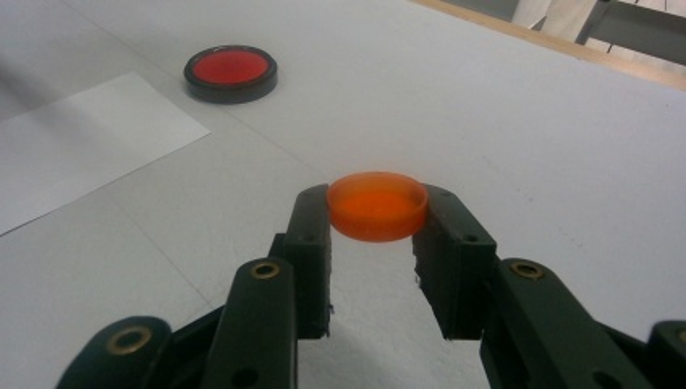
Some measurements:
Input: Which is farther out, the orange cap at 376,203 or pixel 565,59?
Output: Pixel 565,59.
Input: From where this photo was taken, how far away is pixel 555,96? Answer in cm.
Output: 28.8 centimetres.
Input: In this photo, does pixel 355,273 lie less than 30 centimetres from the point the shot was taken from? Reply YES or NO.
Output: YES.
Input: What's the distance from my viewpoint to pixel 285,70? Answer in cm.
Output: 29.0 centimetres.
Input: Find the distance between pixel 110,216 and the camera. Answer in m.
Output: 0.178 metres.
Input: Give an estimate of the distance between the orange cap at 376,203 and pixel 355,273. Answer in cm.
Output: 8.3 centimetres.
